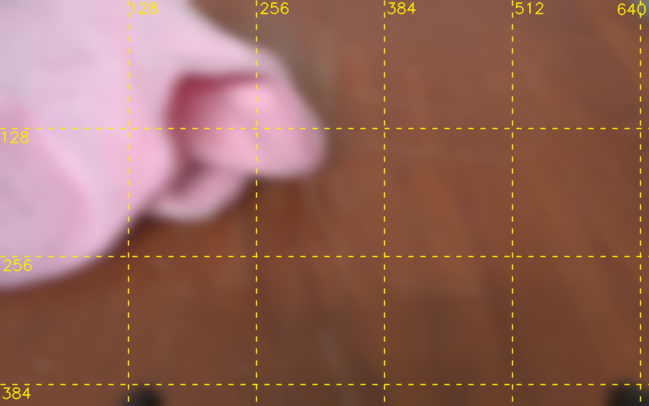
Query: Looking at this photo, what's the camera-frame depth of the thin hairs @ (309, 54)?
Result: 0.262 m
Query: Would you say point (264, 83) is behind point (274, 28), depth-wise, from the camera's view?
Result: no
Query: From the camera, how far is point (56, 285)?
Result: 0.186 m
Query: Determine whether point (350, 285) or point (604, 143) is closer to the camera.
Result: point (350, 285)
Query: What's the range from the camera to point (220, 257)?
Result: 0.190 m
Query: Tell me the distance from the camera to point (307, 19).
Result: 0.282 m
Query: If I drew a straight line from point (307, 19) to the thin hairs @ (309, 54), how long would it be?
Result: 0.034 m
